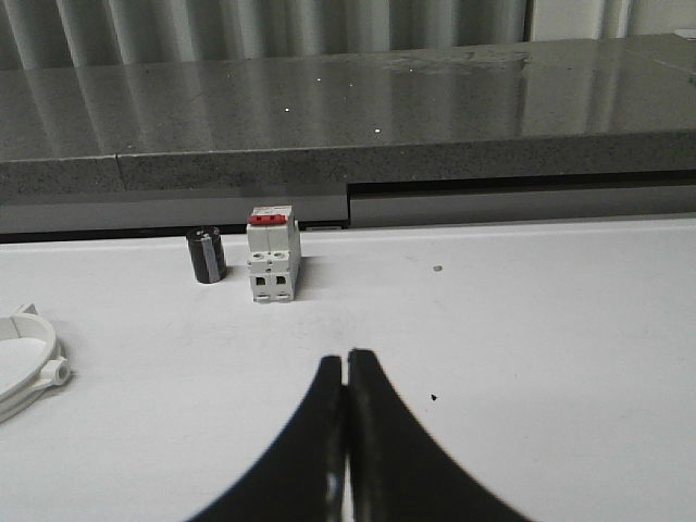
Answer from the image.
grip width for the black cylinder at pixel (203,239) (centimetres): 2.8
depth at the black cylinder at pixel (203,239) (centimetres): 47.9
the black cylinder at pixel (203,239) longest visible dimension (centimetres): 5.2
